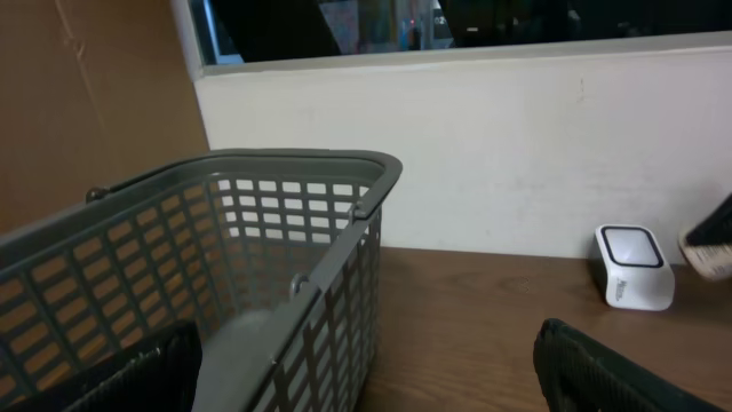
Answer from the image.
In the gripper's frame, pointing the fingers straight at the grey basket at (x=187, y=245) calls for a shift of 226 millimeters left and 174 millimeters down.
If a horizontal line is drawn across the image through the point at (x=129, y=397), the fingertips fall above it.
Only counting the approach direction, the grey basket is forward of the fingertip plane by 322 millimeters.
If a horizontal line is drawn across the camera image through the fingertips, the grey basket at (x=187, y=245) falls above it.
